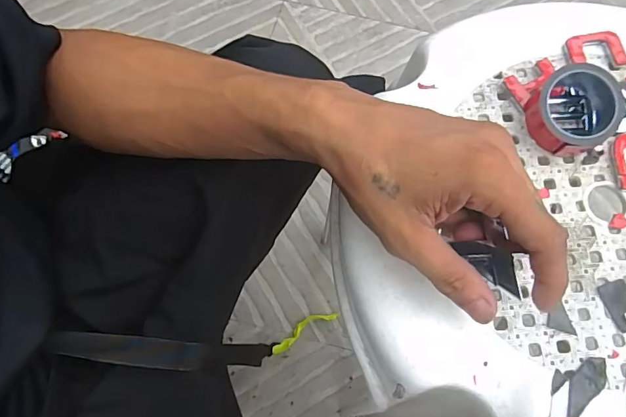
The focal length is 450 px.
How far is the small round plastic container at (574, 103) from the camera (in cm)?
26.8
